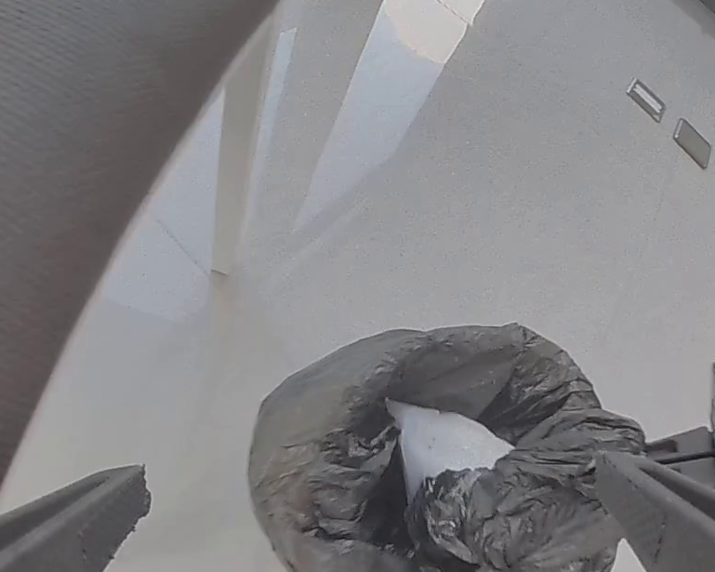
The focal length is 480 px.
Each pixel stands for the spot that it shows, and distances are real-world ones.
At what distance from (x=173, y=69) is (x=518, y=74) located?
969 millimetres

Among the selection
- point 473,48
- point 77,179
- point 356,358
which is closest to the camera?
point 77,179

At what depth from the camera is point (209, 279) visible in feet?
1.790

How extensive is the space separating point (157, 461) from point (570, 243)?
2.210 ft

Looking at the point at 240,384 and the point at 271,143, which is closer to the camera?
the point at 240,384

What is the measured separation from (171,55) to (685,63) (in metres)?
1.786

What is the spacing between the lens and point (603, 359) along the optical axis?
0.677 m

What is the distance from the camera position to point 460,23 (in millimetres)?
935

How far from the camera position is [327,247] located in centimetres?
61.2

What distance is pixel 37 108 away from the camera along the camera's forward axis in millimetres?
89

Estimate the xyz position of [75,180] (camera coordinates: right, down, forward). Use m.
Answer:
(-0.061, -0.022, 0.093)

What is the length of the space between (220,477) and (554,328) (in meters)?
0.490

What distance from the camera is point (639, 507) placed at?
7.5 cm

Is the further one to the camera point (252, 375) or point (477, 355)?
point (252, 375)

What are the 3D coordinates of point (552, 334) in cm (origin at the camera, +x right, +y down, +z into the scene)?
(28.1, 7.3, 66.8)

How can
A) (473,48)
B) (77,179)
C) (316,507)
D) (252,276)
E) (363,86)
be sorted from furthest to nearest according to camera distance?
(473,48)
(363,86)
(252,276)
(316,507)
(77,179)

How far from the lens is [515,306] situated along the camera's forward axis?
66.5 centimetres

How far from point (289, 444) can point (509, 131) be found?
0.733 m

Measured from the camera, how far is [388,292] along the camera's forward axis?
24.11 inches

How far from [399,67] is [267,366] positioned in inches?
22.91

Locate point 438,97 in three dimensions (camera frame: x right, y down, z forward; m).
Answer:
(0.144, -0.331, 0.801)

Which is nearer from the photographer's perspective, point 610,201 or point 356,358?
point 356,358

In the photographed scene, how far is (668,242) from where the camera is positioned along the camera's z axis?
847 millimetres
